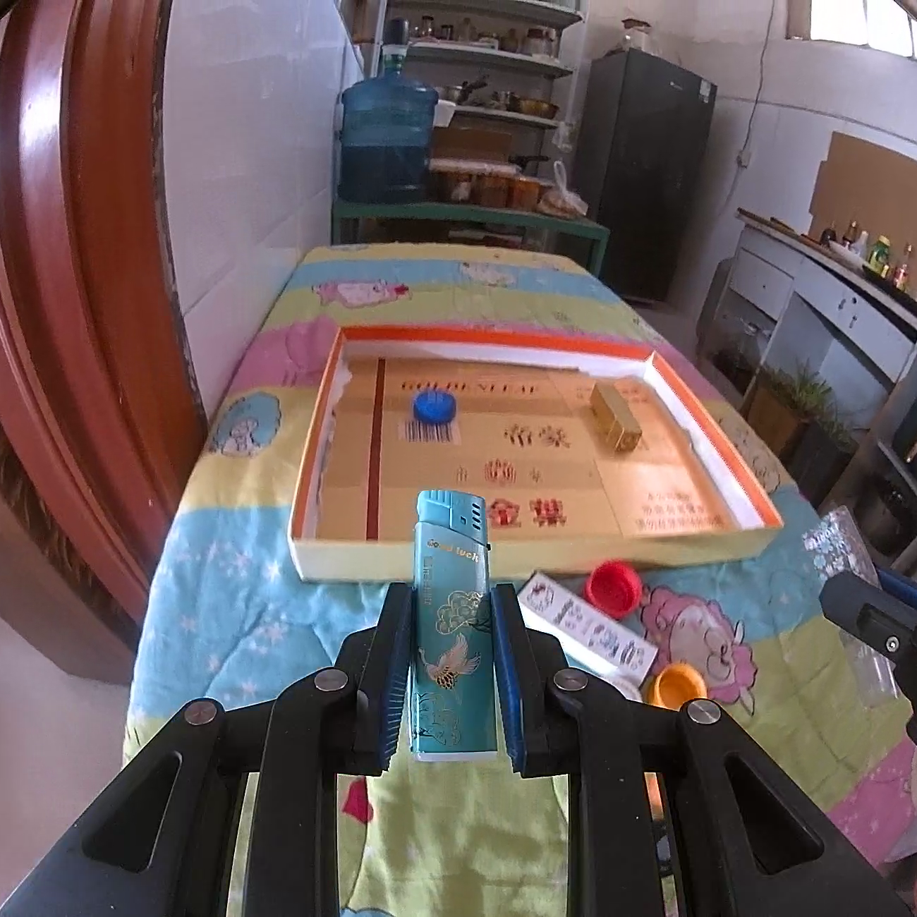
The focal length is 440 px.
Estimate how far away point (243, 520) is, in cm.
23.1
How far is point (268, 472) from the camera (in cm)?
26.0
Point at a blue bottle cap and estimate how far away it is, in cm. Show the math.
Location: (433, 405)
Edge pixels: (413, 407), (456, 407)
Size in pixels = 456 - 413 = 43 px
Real size ≈ 3.0 cm
Distance = focal length × real size / size in pixels = 440 × 3.0 / 43 = 30.7 cm
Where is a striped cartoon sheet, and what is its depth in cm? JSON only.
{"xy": [233, 625], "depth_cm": 18.6}
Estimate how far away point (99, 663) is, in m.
0.48
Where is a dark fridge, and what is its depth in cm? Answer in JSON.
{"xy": [629, 166], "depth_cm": 162.3}
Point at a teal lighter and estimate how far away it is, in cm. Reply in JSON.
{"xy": [453, 666], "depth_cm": 11.1}
